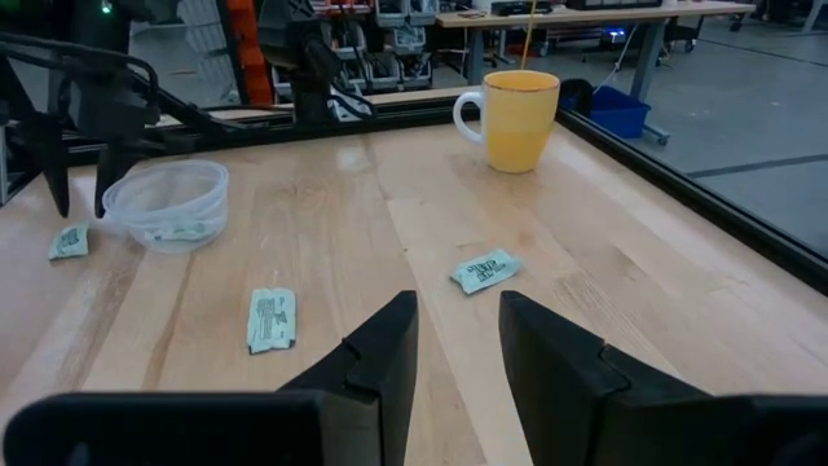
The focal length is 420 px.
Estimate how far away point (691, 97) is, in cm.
319.4
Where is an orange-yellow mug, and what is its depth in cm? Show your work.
Pixel: (515, 101)
Opposite edges: (493, 167), (512, 71)
Size in the image = √((512 − 493)² + (167 − 71)²) = 98 px
Physical size ≈ 11.1 cm
Depth = focal length × physical size ÷ size in the image = 420 × 11.1 ÷ 98 = 47.6 cm
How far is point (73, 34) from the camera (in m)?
0.350
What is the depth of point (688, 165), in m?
2.249
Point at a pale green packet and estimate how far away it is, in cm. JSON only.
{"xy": [484, 271], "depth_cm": 34.5}
